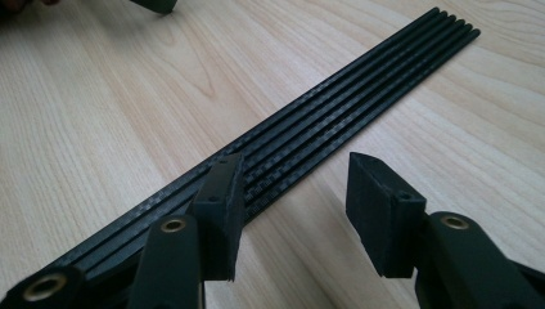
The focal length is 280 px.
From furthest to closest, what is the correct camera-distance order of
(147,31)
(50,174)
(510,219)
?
1. (147,31)
2. (50,174)
3. (510,219)

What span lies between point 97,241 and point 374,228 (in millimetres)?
108

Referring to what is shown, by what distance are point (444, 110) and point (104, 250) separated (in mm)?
159

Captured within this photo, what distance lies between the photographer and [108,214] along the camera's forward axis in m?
0.12

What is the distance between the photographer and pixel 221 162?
9.2cm

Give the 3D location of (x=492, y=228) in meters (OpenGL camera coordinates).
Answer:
(0.084, -0.028, -0.106)

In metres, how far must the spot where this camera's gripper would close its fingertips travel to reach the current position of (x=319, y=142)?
0.02

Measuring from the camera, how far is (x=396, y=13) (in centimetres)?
15.6

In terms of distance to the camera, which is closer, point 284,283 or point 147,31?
point 284,283

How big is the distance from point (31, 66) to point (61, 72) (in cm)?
2.2

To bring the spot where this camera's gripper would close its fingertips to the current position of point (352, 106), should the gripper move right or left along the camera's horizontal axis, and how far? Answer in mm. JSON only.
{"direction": "right", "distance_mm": 29}

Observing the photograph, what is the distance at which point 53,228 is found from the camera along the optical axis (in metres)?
0.12

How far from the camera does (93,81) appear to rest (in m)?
0.16

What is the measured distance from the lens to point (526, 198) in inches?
4.30

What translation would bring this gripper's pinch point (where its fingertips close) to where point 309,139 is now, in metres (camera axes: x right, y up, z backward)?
(0.008, 0.013, -0.013)

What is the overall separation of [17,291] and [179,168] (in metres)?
0.08

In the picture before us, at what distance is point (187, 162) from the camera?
12.9 centimetres

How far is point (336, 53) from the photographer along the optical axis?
0.15m

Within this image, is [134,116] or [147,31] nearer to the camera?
[134,116]

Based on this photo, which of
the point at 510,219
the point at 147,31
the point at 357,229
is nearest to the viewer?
the point at 357,229

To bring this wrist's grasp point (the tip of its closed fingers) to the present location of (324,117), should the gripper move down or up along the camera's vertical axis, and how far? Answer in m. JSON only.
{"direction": "up", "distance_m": 0.024}

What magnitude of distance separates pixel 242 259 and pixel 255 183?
31 millimetres

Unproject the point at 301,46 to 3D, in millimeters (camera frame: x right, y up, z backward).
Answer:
(16, 58, -152)

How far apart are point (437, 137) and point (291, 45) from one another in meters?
0.09

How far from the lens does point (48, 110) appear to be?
0.15 metres

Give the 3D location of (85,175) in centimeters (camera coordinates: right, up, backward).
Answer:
(-8.8, -1.0, -13.1)
